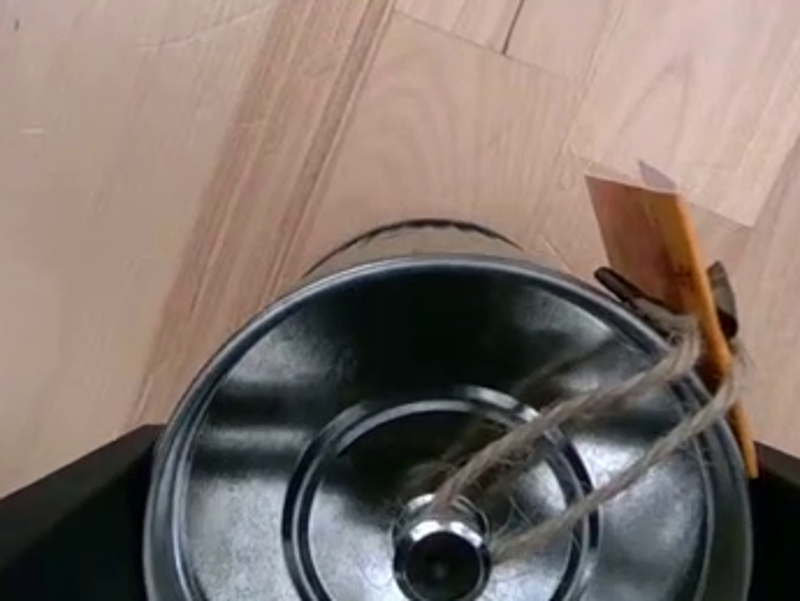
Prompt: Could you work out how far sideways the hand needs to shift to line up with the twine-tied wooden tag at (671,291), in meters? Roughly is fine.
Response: 0.03 m right.

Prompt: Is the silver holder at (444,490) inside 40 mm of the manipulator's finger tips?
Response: yes

